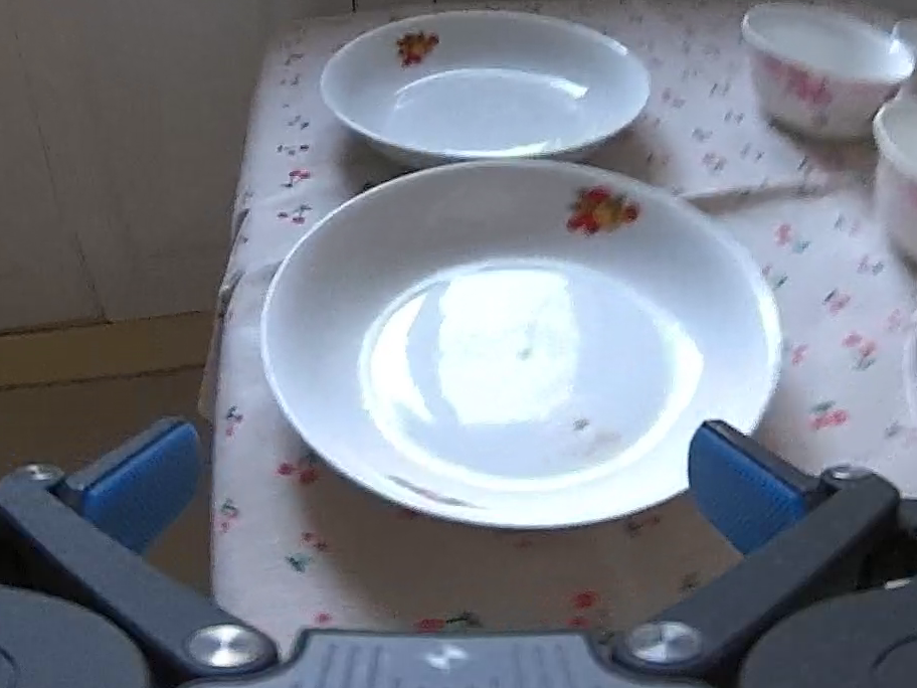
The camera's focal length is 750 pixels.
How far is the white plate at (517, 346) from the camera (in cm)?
25.8
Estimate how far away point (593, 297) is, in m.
0.300
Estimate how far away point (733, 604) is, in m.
0.065
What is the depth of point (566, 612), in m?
0.200
